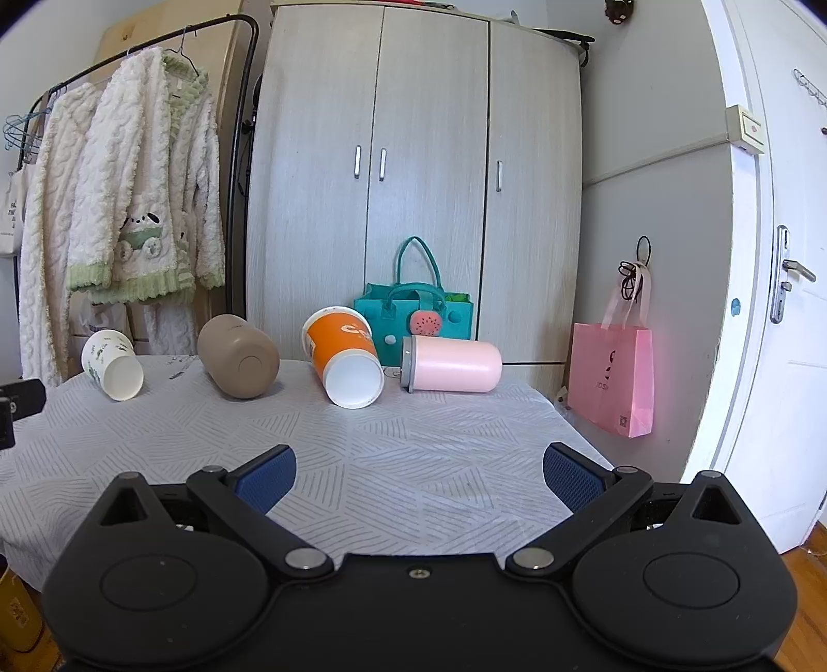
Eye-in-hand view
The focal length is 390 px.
Q1. Would a person facing the camera see the pink tumbler to the right of the brown cup at (239,355)?
A1. no

Q2. Looking from the camera, where would a wedge on the brown cup at (239,355) stop it from drifting sideways into the pink tumbler, left or right?
A2. right

